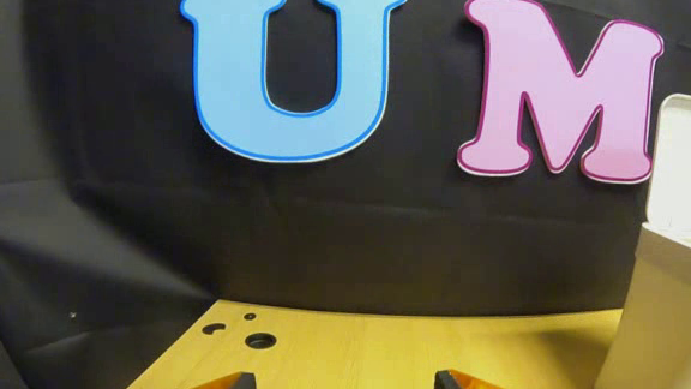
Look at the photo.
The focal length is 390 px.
<question>I'd like the distance from the camera to the spot at (79, 47). Answer in cm.</question>
<answer>about 51.6 centimetres</answer>
<question>I'd like the distance from the camera to the spot at (332, 348). Answer in cm.</question>
<answer>about 56.4 centimetres</answer>
<question>I'd like the distance from the camera to the spot at (304, 193). Answer in cm.</question>
<answer>about 57.3 centimetres</answer>
<question>I'd like the distance from the camera to the spot at (552, 204). Answer in cm.</question>
<answer>about 55.3 centimetres</answer>
<question>I'd like the distance from the camera to the spot at (487, 227). Answer in cm.</question>
<answer>about 57.5 centimetres</answer>
